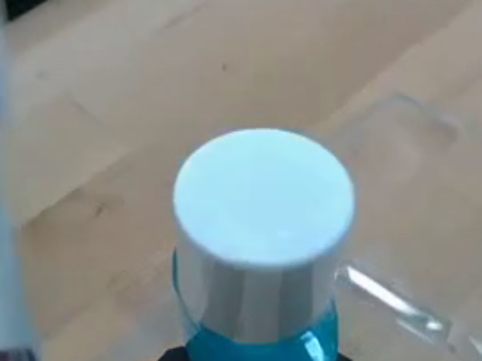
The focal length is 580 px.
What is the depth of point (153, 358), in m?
0.200
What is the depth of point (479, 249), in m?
0.215
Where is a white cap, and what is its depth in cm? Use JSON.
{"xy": [265, 189], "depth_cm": 7.1}
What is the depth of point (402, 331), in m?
0.200
